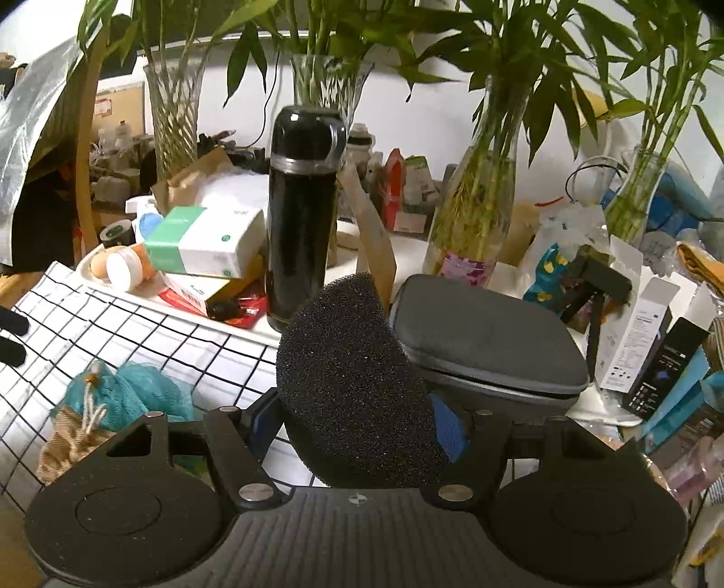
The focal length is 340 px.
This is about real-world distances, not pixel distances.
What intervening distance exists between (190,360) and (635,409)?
557mm

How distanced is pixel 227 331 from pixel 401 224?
494 mm

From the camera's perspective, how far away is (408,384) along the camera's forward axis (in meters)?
0.130

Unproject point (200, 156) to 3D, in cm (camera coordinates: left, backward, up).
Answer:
(27.2, -49.6, 27.6)

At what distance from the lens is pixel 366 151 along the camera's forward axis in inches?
28.80

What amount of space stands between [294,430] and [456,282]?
0.310 m

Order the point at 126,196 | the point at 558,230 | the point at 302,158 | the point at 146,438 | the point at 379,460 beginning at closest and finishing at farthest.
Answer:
the point at 146,438, the point at 379,460, the point at 302,158, the point at 558,230, the point at 126,196

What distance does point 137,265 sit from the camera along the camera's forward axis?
36.9cm

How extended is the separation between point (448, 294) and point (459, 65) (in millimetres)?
263

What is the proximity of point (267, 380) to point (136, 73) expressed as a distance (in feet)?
4.360

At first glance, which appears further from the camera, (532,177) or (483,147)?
(532,177)

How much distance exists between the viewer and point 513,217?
585 millimetres

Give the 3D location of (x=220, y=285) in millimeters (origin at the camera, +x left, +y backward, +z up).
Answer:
(163, -381, 37)

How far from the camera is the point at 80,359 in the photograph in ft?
0.990

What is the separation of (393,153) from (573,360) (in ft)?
2.159

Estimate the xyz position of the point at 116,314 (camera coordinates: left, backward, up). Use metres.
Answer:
(0.315, -0.363, 0.003)

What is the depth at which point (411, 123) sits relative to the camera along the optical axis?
2.584 feet

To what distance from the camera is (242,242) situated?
36.2cm

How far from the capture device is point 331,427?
0.395 feet

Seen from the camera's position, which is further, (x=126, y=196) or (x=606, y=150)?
(x=126, y=196)

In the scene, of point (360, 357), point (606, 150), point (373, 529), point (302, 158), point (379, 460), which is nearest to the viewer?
point (373, 529)

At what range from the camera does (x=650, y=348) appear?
1.000 feet

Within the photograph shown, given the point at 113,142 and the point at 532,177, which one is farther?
the point at 113,142
